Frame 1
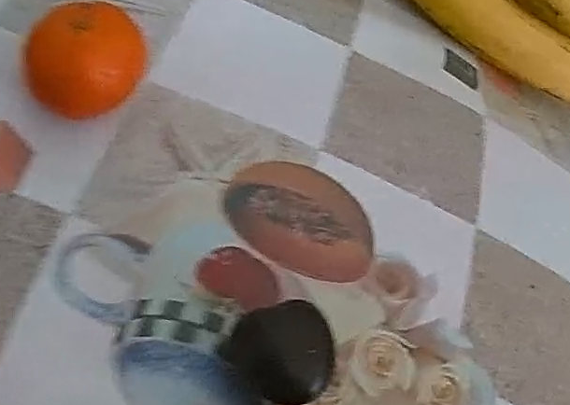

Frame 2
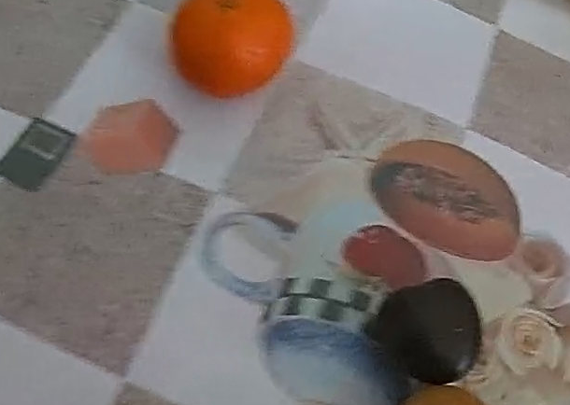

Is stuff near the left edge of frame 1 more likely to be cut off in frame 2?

no

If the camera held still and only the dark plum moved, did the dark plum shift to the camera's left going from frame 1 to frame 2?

no

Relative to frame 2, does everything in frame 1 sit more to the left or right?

left

